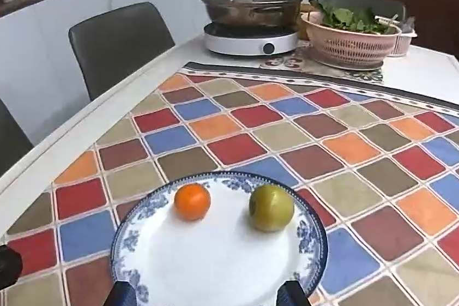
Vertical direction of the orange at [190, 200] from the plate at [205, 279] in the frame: up
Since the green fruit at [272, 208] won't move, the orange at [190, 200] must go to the right in the image to meet it.
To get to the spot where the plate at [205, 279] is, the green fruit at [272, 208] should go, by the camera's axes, 65 millimeters left, 68 millimeters down and 12 millimeters back.
